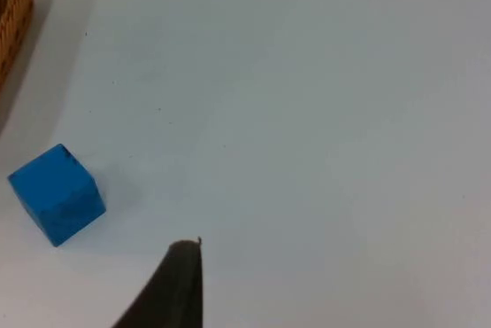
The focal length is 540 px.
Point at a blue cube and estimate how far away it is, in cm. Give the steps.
Location: (55, 188)
Opposite edges: (35, 160), (83, 227)
Size in pixels = sqrt((83 - 35)^2 + (227 - 160)^2) = 82 px
Actual size ≈ 6.7 cm
Depth = focal length * actual size / size in pixels = 540 * 6.7 / 82 = 44.1 cm
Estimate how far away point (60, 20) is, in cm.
61.6
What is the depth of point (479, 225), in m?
0.433
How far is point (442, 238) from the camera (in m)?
0.427
